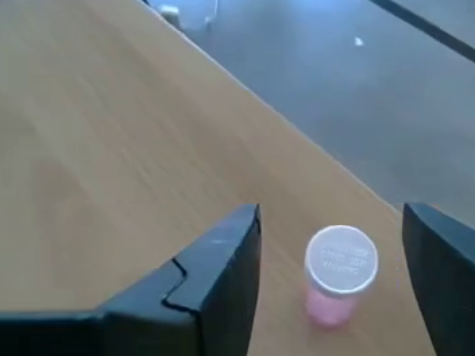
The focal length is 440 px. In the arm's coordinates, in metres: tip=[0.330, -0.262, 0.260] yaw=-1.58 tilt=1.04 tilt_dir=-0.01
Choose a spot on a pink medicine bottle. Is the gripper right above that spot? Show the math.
Pink medicine bottle: at (338, 273)
Where the gripper would land: (327, 299)
Error right in the image: about 0.004 m
Error up in the image: about 0.008 m
Image right, in the arm's axes = (cos(yaw), sin(yaw)) = (cos(-1.58), sin(-1.58)) = (-0.009, -1.000)
Image up, in the arm's axes = (-sin(yaw), cos(yaw)) = (1.000, -0.009)
Move = error right * image right + error up * image up = 0.004 * (-0.009, -1.000) + 0.008 * (1.000, -0.009) = (0.008, -0.004) m
Target = tip + move = (0.330, -0.262) + (0.008, -0.004) = (0.338, -0.266) m
Length of the move = sqrt(0.008^2 + (-0.004)^2) = 0.009 m
Lined up (within 0.02 m)? 0.009 < 0.02, so yes
